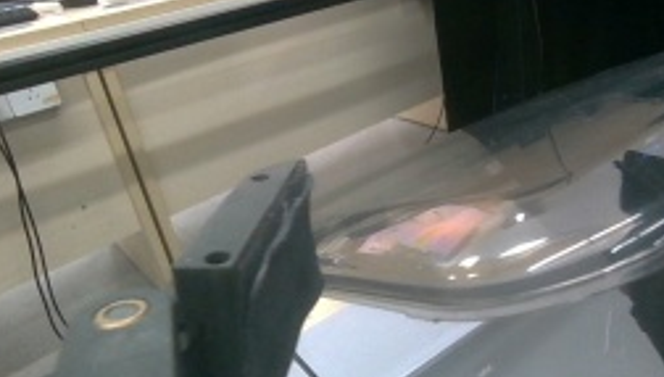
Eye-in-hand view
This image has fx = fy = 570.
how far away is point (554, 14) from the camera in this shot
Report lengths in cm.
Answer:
132.5 cm
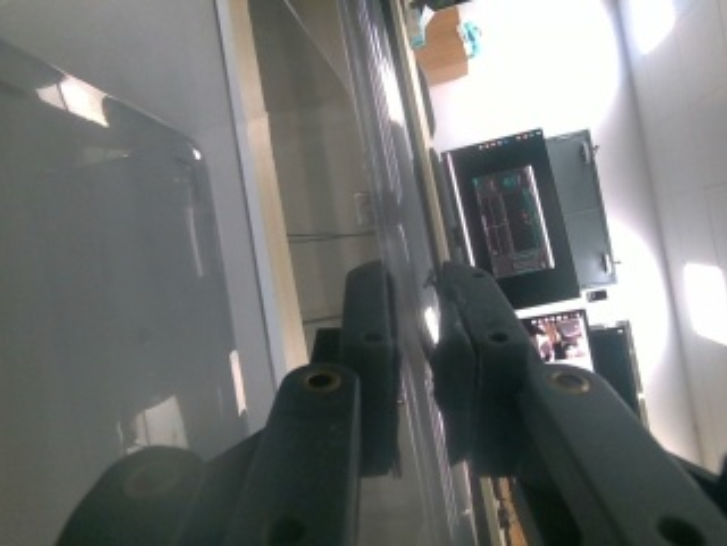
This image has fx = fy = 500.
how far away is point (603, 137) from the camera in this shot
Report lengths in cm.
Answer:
397.3 cm
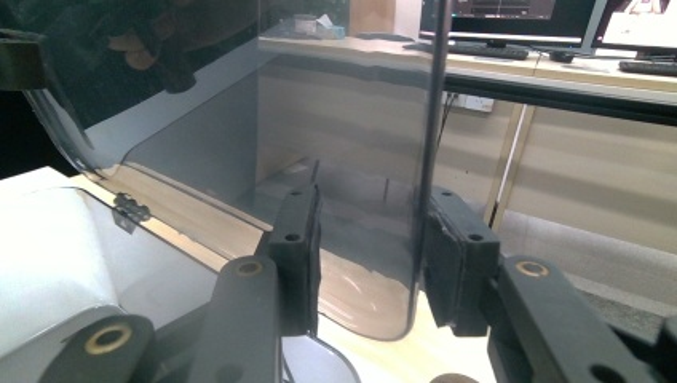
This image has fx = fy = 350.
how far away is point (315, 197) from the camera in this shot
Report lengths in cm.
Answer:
9.3 cm
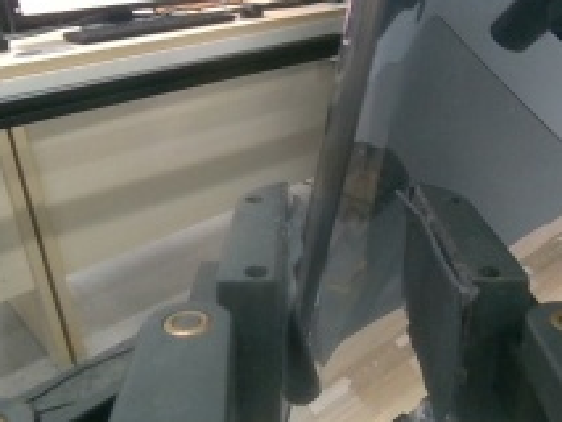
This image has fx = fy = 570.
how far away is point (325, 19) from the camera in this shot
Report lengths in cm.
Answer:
147.6 cm
